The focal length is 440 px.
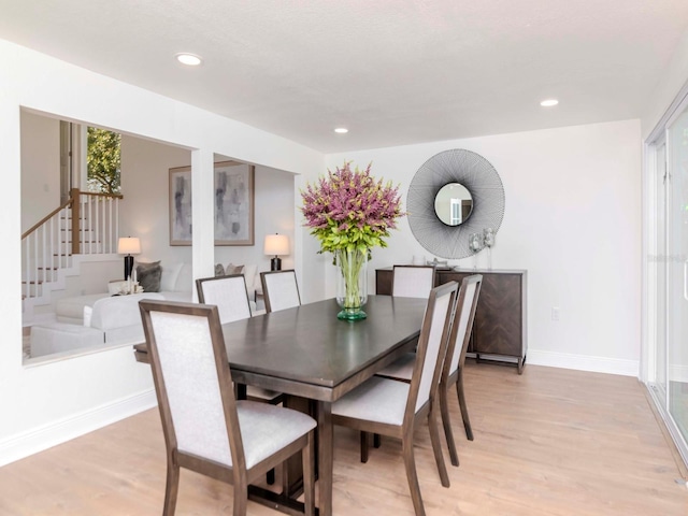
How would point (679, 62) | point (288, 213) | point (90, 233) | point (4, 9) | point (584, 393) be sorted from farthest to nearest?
1. point (90, 233)
2. point (288, 213)
3. point (584, 393)
4. point (679, 62)
5. point (4, 9)

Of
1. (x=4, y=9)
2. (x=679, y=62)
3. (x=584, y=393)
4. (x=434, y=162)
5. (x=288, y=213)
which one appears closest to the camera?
(x=4, y=9)

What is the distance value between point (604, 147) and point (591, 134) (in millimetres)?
167

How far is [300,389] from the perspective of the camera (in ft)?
5.00

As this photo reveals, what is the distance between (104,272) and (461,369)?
617 cm

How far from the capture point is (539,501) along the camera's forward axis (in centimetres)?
202

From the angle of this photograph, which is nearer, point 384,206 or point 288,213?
point 384,206

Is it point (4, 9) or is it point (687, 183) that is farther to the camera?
point (687, 183)

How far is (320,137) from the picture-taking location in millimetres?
4562

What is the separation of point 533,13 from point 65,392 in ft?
11.1

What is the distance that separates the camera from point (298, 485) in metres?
2.05

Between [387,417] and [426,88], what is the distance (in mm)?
2313

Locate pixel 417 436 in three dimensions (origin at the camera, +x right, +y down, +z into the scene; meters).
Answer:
(0.46, 1.11, 2.71)

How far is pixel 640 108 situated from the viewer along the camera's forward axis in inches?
141

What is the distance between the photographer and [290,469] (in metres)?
2.01

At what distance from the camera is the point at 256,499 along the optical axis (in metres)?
2.00

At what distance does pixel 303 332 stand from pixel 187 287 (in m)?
4.32

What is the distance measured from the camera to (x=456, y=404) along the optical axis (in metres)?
3.28

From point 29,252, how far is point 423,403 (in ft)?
20.7

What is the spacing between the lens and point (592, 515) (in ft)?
6.29

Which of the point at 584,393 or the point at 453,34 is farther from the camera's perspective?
the point at 584,393

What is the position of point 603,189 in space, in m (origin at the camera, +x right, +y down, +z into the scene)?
(2.41, -0.63, 4.06)

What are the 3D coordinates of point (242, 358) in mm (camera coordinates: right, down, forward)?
(-404, 399, 1741)
